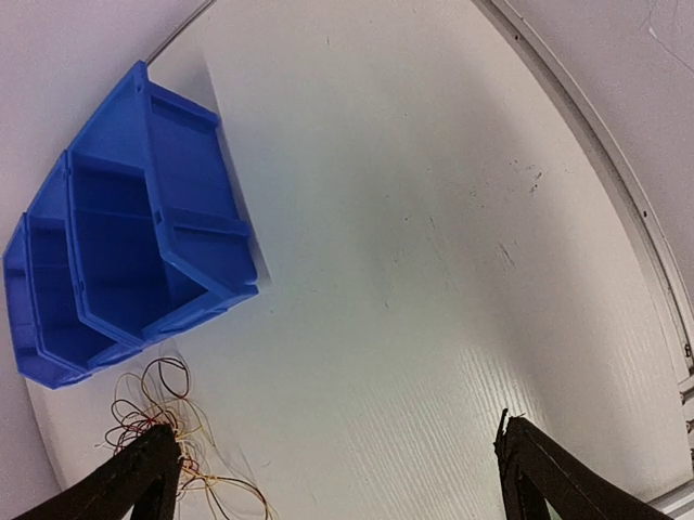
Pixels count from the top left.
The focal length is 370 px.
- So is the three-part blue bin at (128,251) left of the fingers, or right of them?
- It's left for the three-part blue bin at (128,251).
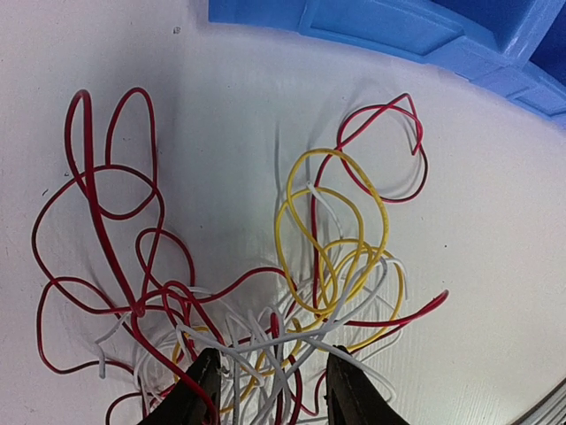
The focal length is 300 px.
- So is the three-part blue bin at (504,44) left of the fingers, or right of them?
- It's right for the three-part blue bin at (504,44).
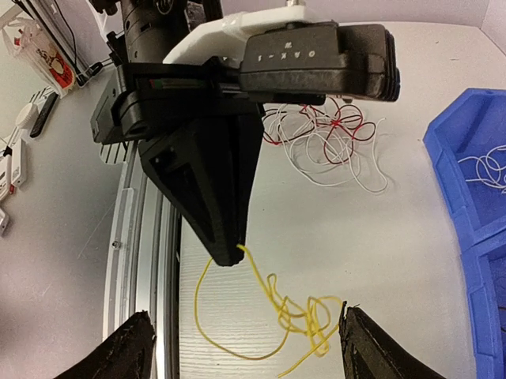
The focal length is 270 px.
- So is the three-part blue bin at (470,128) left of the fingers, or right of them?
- It's right for the three-part blue bin at (470,128).
